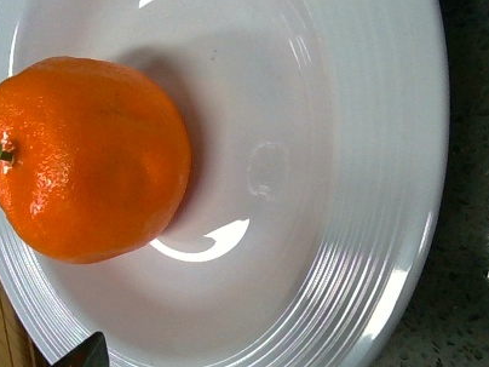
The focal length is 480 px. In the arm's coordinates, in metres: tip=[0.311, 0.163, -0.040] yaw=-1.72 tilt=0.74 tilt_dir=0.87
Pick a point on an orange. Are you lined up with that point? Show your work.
Orange: at (90, 149)
Where the gripper would land if it went straight down: (362, 309)
Error right in the image ≈ -0.080 m
Error up in the image ≈ 0.041 m
Image right, in the arm's axes = (cos(yaw), sin(yaw)) = (cos(-1.72), sin(-1.72)) = (-0.149, -0.989)
Image up, in the arm's axes = (-sin(yaw), cos(yaw)) = (0.989, -0.149)
Move = error right × image right + error up × image up = -0.080 × (-0.149, -0.989) + 0.041 × (0.989, -0.149) = (0.052, 0.073) m
Goal = tip + move = (0.311, 0.163) + (0.052, 0.073) = (0.363, 0.236) m
Distance to move = √(0.052² + 0.073²) = 0.090 m
Lined up (within 0.02 m)? 0.090 ≥ 0.02, so no
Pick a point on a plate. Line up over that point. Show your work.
Plate: at (297, 55)
Where the gripper would land if it went straight down: (362, 309)
Error right in the image ≈ -0.035 m
Error up in the image ≈ 0.071 m
Image right, in the arm's axes = (cos(yaw), sin(yaw)) = (cos(-1.72), sin(-1.72)) = (-0.149, -0.989)
Image up, in the arm's axes = (-sin(yaw), cos(yaw)) = (0.989, -0.149)
Move = error right × image right + error up × image up = -0.035 × (-0.149, -0.989) + 0.071 × (0.989, -0.149) = (0.075, 0.024) m
Goal = tip + move = (0.311, 0.163) + (0.075, 0.024) = (0.386, 0.187) m
Distance to move = √(0.075² + 0.024²) = 0.079 m
Lined up before the move (within 0.02 m)? 0.079 ≥ 0.02, so no
